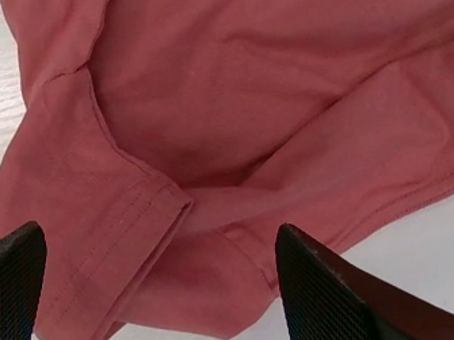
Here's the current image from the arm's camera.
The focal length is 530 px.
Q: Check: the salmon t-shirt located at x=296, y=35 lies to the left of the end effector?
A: no
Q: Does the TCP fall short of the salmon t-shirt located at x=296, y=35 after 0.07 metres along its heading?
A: yes
